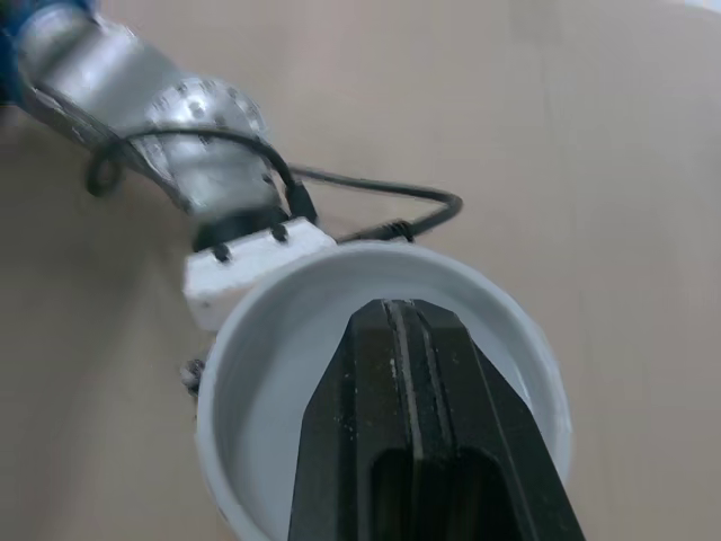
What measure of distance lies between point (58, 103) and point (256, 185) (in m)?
0.110

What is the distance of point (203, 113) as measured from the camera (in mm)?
215

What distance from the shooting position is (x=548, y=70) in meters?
0.396

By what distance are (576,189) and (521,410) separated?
12.18 inches

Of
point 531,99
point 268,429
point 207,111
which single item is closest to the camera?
point 268,429

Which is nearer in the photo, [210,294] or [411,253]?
[411,253]

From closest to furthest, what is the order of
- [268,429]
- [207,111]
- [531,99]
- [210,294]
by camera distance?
[268,429]
[210,294]
[207,111]
[531,99]

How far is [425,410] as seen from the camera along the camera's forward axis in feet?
0.199

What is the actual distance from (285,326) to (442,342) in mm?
38

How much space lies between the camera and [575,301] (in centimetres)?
28.2

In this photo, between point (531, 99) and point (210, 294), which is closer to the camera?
point (210, 294)

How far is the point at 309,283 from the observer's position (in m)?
0.097

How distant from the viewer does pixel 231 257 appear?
6.30 inches

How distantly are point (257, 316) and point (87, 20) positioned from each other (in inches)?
9.18

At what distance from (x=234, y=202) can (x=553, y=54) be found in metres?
0.355

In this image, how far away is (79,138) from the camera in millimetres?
230

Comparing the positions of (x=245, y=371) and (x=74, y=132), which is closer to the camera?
(x=245, y=371)

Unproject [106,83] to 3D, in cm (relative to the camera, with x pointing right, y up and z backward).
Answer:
(-13.0, 9.4, -21.9)

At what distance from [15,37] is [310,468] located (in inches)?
10.70

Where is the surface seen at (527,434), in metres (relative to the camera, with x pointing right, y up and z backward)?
(0.022, -0.023, -0.060)

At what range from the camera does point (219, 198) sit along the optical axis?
206 millimetres

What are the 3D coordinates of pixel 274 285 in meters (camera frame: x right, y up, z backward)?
(-0.019, -0.003, -0.092)

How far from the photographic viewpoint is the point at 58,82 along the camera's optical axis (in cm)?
21.7
